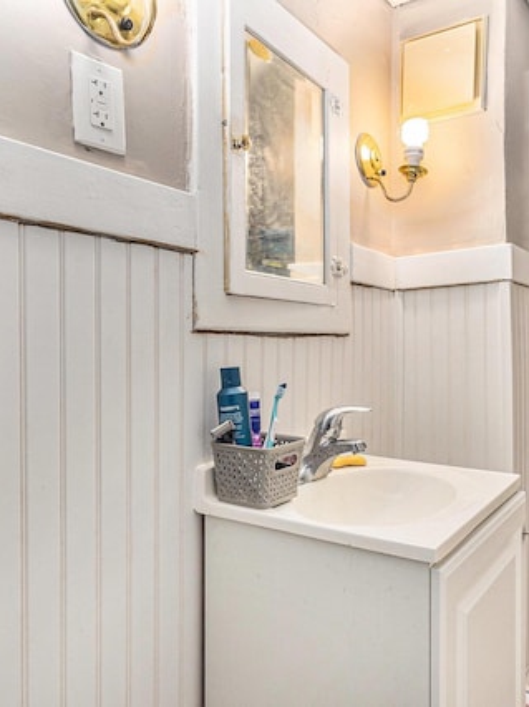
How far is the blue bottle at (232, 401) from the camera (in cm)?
105.8
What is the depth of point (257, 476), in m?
1.01
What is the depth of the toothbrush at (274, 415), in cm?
106.4
